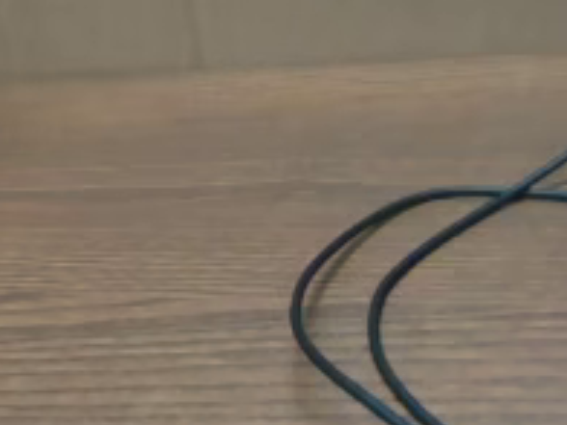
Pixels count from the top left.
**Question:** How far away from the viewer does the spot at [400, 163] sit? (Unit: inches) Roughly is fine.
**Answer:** It's roughly 20 inches from the lens.

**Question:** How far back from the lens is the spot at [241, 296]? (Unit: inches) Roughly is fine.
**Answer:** The camera is 17 inches from the spot at [241, 296].

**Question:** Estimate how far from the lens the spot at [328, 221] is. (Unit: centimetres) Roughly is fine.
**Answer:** The depth is 47 centimetres.

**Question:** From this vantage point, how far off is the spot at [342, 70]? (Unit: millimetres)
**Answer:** Maybe 628 millimetres.

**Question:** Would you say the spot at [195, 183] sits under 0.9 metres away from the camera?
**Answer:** Yes

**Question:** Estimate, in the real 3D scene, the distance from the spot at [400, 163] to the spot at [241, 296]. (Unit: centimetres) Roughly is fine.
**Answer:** 13 centimetres

